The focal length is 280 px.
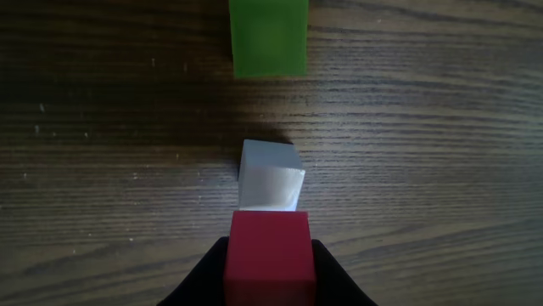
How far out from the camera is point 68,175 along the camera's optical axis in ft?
0.44

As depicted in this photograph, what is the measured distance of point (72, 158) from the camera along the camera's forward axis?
131 millimetres

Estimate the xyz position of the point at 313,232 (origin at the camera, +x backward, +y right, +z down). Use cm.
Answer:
(-16.8, 2.9, 4.8)

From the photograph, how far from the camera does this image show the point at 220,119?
0.13m

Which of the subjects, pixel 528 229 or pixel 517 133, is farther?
pixel 528 229

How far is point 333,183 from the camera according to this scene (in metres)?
0.15

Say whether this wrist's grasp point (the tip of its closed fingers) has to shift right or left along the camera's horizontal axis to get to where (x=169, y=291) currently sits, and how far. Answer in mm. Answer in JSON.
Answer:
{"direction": "left", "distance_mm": 23}

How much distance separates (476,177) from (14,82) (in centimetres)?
24.0

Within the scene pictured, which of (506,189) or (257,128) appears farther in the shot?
(506,189)

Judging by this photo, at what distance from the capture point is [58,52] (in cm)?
11.1

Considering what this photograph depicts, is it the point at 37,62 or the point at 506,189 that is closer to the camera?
the point at 37,62

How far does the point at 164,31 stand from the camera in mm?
112

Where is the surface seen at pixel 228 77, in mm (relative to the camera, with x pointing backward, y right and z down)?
(-123, -16, -34)

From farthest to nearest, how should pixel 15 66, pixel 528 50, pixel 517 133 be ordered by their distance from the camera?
pixel 517 133 → pixel 528 50 → pixel 15 66

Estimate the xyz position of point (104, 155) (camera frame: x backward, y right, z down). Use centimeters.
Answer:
(-13.2, -7.8, 0.1)

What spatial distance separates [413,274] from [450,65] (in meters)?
0.15

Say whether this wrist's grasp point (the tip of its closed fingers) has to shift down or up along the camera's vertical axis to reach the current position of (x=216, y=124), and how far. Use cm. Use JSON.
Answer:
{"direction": "up", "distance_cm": 5.0}

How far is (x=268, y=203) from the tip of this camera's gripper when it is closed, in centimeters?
2.9

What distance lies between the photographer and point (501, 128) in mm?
150

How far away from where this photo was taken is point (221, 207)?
0.502 feet

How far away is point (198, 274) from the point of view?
0.247 ft

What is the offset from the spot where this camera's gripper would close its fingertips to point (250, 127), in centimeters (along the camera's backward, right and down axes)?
(-3.8, -0.7, -4.8)

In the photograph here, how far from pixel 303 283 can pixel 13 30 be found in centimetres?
14.1

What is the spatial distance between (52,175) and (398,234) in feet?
0.66

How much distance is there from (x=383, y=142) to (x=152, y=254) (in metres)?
0.15

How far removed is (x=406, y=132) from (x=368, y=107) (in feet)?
0.09

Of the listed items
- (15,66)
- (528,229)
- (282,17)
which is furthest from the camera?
(528,229)
